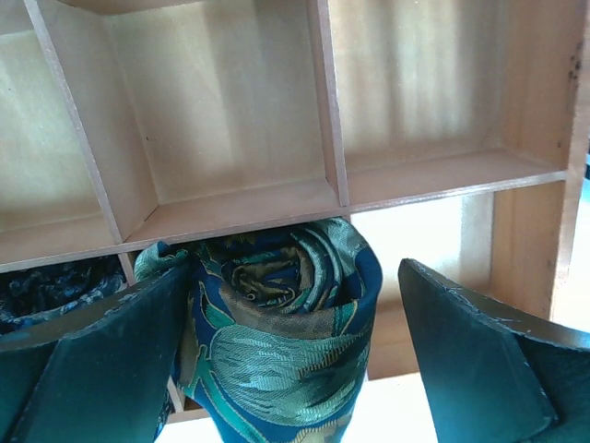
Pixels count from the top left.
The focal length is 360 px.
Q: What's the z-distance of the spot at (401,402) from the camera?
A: Approx. 0.230 m.
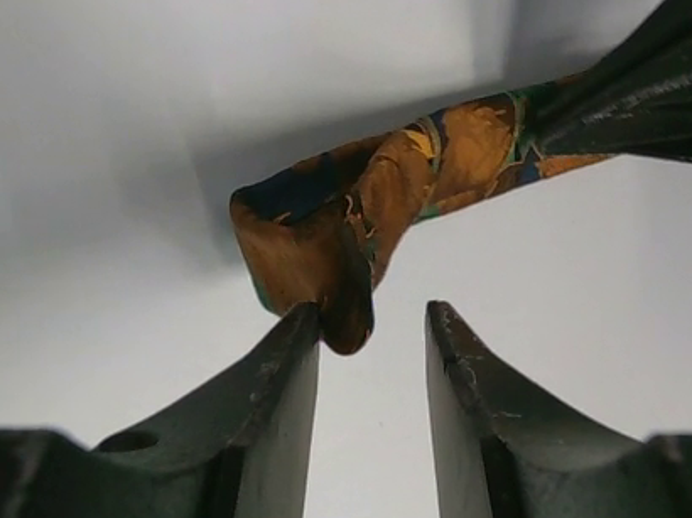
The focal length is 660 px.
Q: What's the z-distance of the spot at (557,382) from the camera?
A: Approx. 0.305 m.
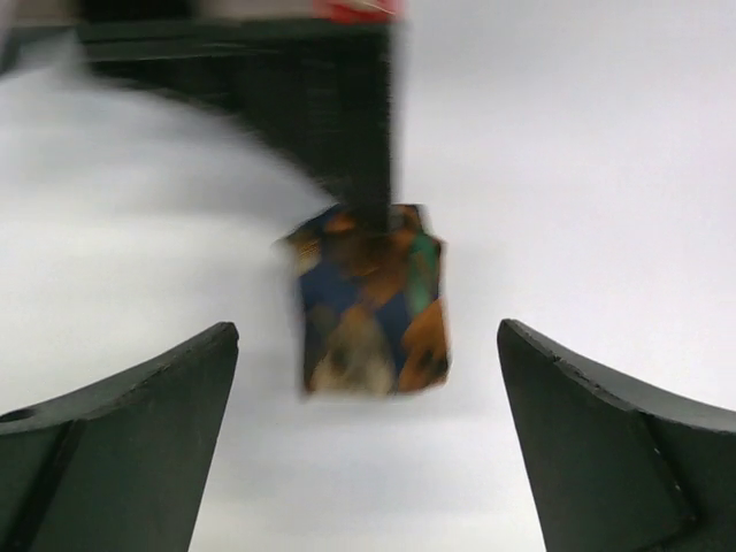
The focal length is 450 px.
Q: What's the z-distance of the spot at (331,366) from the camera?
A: Approx. 0.174 m.
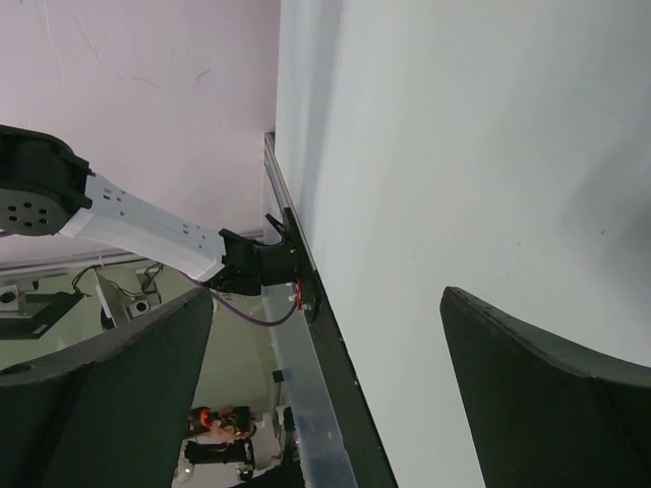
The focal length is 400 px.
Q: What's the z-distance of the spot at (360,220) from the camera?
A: Approx. 0.389 m.
